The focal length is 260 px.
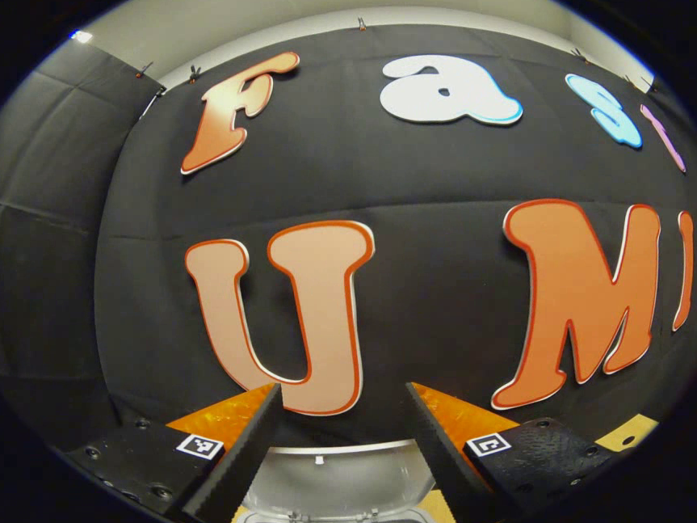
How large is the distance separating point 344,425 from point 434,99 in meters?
0.639

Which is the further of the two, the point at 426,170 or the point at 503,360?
the point at 426,170

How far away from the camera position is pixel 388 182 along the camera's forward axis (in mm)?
348

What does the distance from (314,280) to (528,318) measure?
0.960ft

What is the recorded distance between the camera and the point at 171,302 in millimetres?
421

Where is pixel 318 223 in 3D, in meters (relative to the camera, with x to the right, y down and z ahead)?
(-0.038, -0.054, 0.321)

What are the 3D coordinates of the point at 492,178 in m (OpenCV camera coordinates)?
(0.206, -0.133, 0.310)

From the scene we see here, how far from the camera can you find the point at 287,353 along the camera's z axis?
0.363 m

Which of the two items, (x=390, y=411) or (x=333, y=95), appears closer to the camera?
(x=390, y=411)

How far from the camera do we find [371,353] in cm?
31.7

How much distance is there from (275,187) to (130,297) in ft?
1.372

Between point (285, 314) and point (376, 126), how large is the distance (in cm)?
36.9

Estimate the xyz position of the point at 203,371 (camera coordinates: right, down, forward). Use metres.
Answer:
(-0.277, 0.244, 0.402)

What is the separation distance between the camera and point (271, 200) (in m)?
0.391

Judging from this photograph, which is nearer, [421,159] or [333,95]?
[421,159]

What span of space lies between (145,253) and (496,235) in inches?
25.28

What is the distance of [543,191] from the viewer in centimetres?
28.7

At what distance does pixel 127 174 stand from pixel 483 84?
87.1 centimetres

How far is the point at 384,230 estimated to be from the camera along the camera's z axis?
0.332 m

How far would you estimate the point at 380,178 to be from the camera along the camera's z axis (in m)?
0.352

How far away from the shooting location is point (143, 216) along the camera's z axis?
0.446 metres
